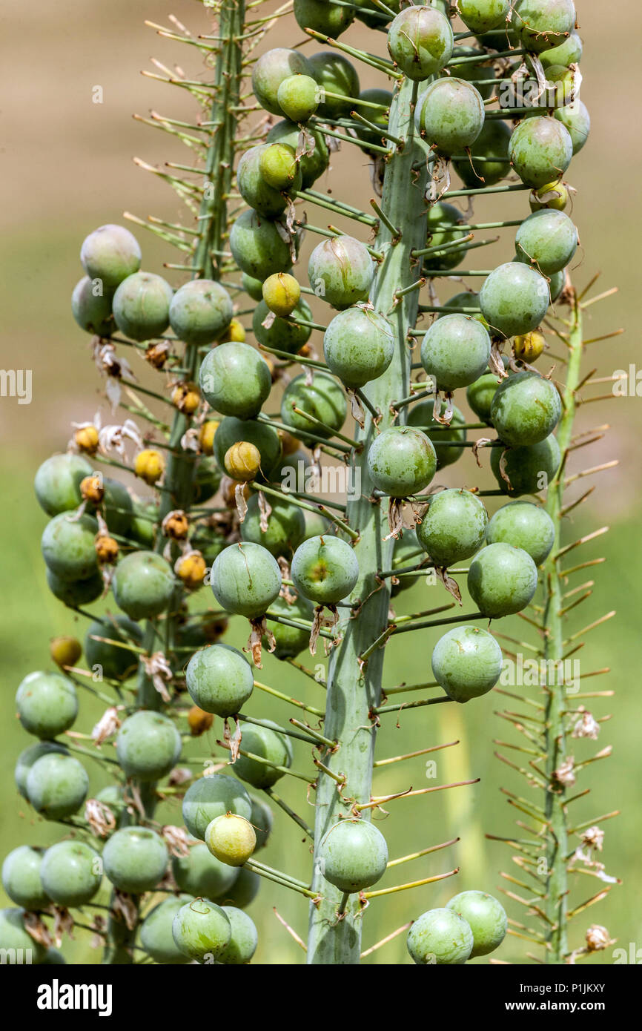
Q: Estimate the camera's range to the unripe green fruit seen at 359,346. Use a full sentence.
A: From the viewpoint of this photo, the unripe green fruit seen at 359,346 is 313 millimetres away.
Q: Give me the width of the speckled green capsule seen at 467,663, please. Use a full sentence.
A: To grasp the speckled green capsule seen at 467,663, the gripper must open about 14 millimetres.
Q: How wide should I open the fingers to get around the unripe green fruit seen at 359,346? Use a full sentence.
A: The unripe green fruit seen at 359,346 is roughly 14 millimetres across.
